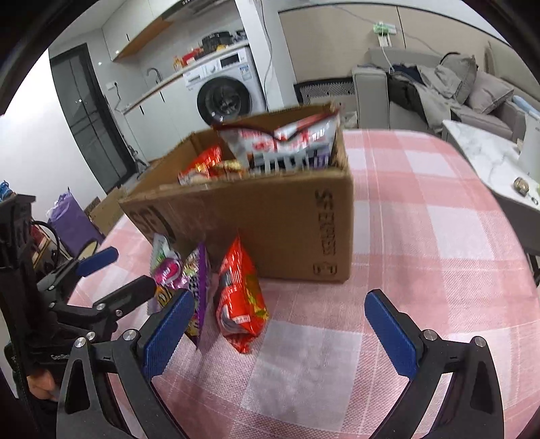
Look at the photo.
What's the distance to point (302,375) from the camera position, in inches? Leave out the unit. 5.5
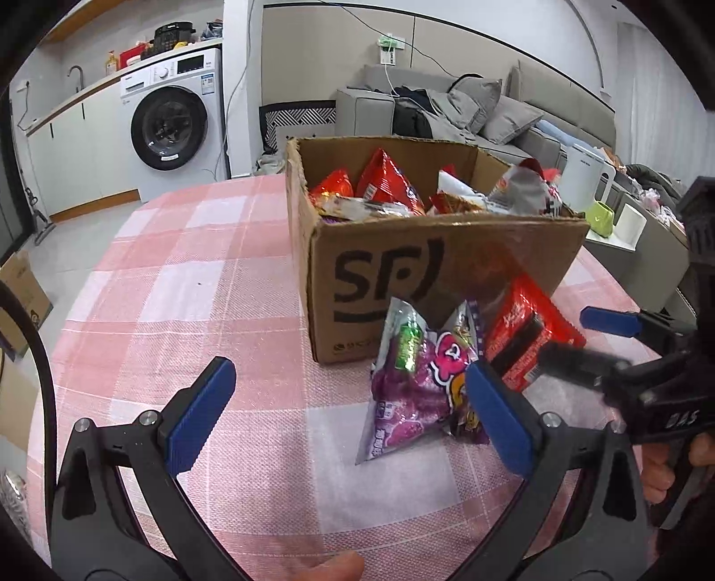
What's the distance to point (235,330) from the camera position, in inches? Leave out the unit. 9.9
